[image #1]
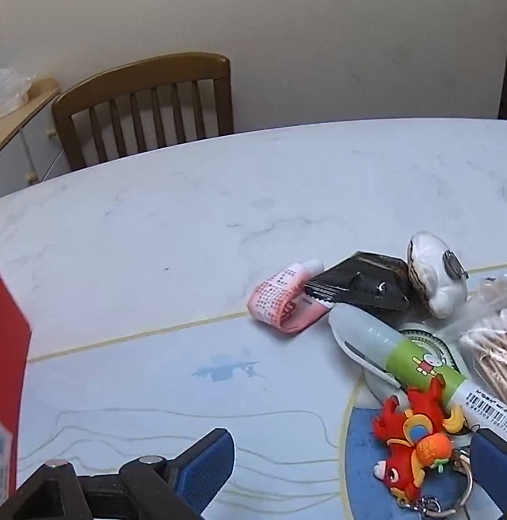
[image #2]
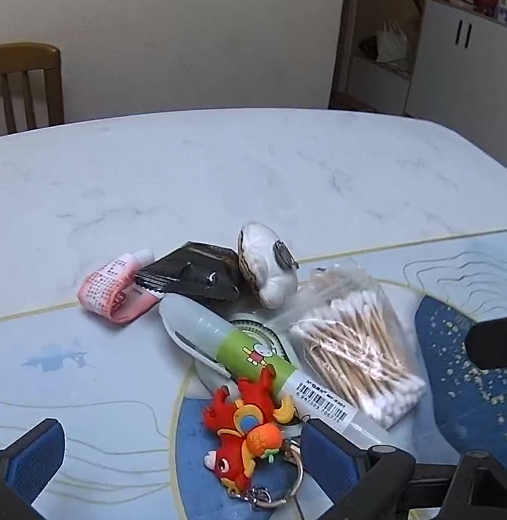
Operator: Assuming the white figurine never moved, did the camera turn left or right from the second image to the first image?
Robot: left
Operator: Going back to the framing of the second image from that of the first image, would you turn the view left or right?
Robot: right
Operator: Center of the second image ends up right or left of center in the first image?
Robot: right
